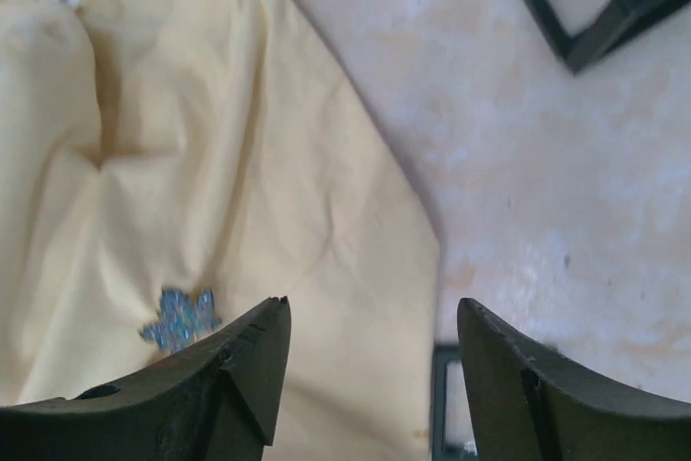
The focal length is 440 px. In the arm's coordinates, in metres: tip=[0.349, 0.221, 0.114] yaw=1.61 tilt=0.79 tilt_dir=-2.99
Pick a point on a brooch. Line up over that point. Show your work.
Brooch: at (188, 319)
Spot straight below the gripper: (392, 268)
Offset right in the picture: about -0.109 m
Offset up in the picture: about -0.027 m
Picture right, in the arm's axes = (cos(yaw), sin(yaw)) = (cos(1.61), sin(1.61)) = (-0.039, 0.999)
Picture up, in the arm's axes = (-sin(yaw), cos(yaw)) = (-0.999, -0.039)
Move = offset right * picture right + offset up * picture up = -0.109 * (-0.039, 0.999) + (-0.027) * (-0.999, -0.039) = (0.031, -0.108) m
New position = tip + move = (0.349, 0.221) + (0.031, -0.108) = (0.380, 0.113) m
Distance to move = sqrt(0.031^2 + (-0.108)^2) = 0.112 m
Lined up before the move (within 0.02 m)? 0.112 >= 0.02, so no
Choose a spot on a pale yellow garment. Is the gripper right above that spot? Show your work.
Pale yellow garment: at (173, 161)
Spot straight below the gripper: (392, 268)
Offset right in the picture: about -0.118 m
Offset up in the picture: about 0.059 m
Picture right, in the arm's axes = (cos(yaw), sin(yaw)) = (cos(1.61), sin(1.61)) = (-0.039, 0.999)
Picture up, in the arm's axes = (-sin(yaw), cos(yaw)) = (-0.999, -0.039)
Move = offset right * picture right + offset up * picture up = -0.118 * (-0.039, 0.999) + 0.059 * (-0.999, -0.039) = (-0.054, -0.120) m
New position = tip + move = (0.349, 0.221) + (-0.054, -0.120) = (0.295, 0.101) m
Distance to move = sqrt((-0.054)^2 + (-0.120)^2) = 0.132 m
Lined up (within 0.02 m)? 0.132 >= 0.02, so no
